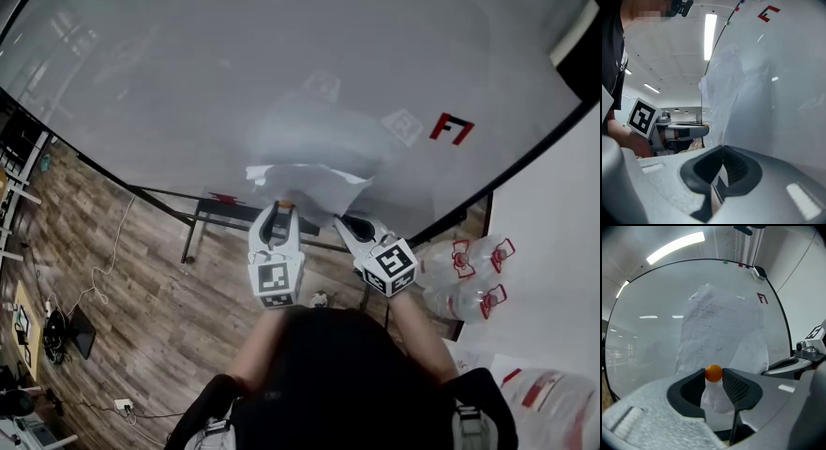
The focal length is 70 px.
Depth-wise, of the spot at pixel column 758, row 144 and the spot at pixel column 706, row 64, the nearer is the spot at pixel column 758, row 144.
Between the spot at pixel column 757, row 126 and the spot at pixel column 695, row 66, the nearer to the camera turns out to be the spot at pixel column 757, row 126.
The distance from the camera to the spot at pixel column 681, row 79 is thirteen feet.
